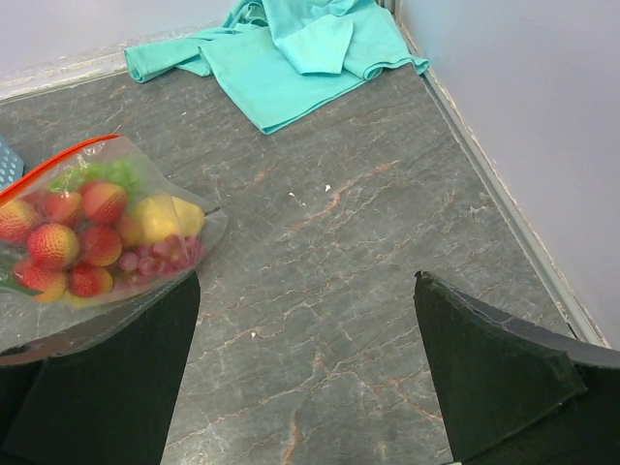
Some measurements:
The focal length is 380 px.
### For the yellow lemon near (160, 218) and the bag near (97, 232), how much farther from the camera is the first? [cm] Reply in plain English.
The yellow lemon near (160, 218) is farther from the camera than the bag near (97, 232) by 5.5 cm.

### Camera-to-surface at (450, 354) range? [cm] Reply in plain English.
The estimated depth of the surface at (450, 354) from the camera is 11.2 cm.

### Identify the one closer to the camera: the surface at (428, 236) or the surface at (158, 19). Reply in plain English.
Of the surface at (428, 236) and the surface at (158, 19), the lower depth value goes to the surface at (428, 236).

### Of the surface at (183, 128) and the surface at (525, 323), which one is farther from the camera? Reply in plain English.
Seen from the camera, of the surface at (525, 323) and the surface at (183, 128) the further one is the surface at (183, 128).

### Compute the depth of the surface at (415, 398) in camera coordinates. [cm] Reply in plain English.
From the viewpoint of this photo, the surface at (415, 398) is 34.6 cm away.

